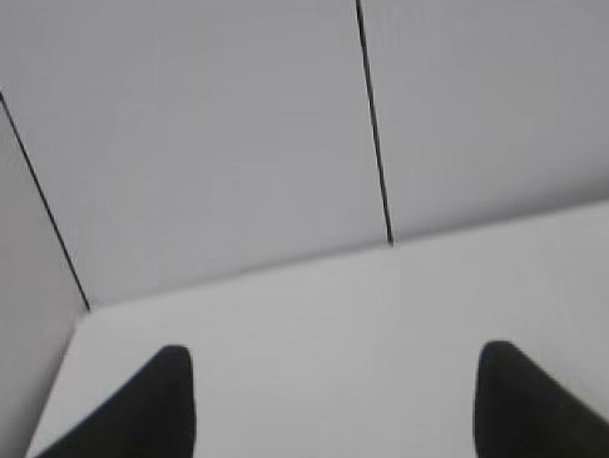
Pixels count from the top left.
Q1. how far apart the spot at pixel x=178, y=237 and the spot at pixel x=347, y=237
[m] Roughly is fine.
A1. 0.21

Q2. Now determine: the spot at pixel x=228, y=210 or the spot at pixel x=308, y=408, which is farther from the camera?
A2. spot at pixel x=228, y=210

Q3. Give the depth of the spot at pixel x=228, y=84 relative to the camera. [m] Roughly is fine.
A3. 0.69

Q4. In this picture, how far from the camera is the spot at pixel x=178, y=237? [m] Roughly is fine.
A4. 0.77

Q5. What's the distance from my viewpoint to the spot at pixel x=39, y=131? [m] Roughly is fine.
A5. 0.70

